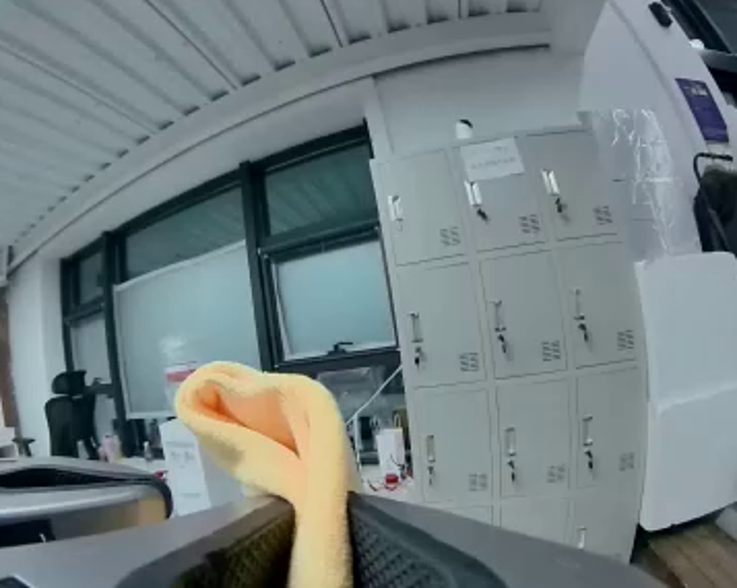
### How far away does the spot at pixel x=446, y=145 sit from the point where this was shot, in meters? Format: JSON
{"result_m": 1.226}

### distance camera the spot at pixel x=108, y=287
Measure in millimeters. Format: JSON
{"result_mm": 2445}

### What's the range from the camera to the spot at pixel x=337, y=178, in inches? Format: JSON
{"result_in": 89.0}

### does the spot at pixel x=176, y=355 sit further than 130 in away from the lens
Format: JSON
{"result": false}

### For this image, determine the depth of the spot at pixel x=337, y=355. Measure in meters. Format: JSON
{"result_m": 1.911}

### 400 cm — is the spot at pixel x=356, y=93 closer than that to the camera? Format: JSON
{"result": true}

